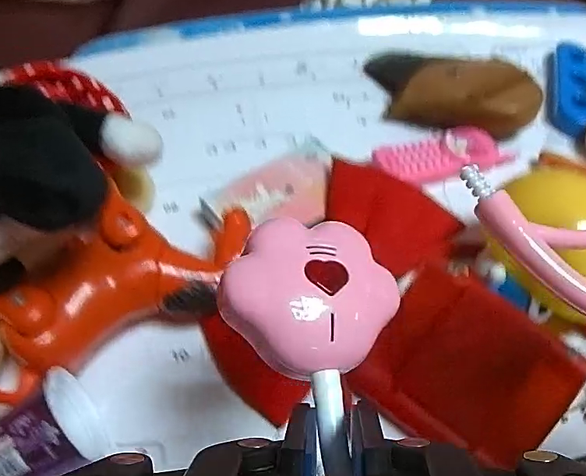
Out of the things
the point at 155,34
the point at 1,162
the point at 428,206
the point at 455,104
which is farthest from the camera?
the point at 155,34

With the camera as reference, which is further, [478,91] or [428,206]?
[478,91]

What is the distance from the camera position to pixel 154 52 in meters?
0.499

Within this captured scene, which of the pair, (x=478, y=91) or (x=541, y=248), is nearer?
(x=541, y=248)

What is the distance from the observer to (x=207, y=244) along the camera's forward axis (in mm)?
357

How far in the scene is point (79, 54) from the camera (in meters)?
0.507

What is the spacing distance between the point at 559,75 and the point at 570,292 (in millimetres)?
361

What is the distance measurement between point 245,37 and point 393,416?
37.5cm

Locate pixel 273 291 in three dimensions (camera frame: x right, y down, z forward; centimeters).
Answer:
(-0.5, 1.4, 15.3)

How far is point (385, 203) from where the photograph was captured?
342mm

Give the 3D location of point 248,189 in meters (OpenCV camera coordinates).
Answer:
(-0.028, -0.030, 0.358)

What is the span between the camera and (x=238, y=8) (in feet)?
2.087

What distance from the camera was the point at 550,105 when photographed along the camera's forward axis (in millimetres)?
460

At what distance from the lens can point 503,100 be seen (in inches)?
15.65

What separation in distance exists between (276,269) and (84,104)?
0.209 metres

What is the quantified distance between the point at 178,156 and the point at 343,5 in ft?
0.995

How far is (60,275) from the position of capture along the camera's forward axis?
0.916 ft

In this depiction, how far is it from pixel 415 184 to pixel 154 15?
17.33 inches

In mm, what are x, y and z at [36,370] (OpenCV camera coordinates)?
(-128, 63, 263)

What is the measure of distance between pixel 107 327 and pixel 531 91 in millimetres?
338

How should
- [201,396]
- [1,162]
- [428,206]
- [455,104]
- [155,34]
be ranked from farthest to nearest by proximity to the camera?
1. [155,34]
2. [455,104]
3. [428,206]
4. [201,396]
5. [1,162]

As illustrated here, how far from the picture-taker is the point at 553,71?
491mm

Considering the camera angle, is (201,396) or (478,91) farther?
(478,91)
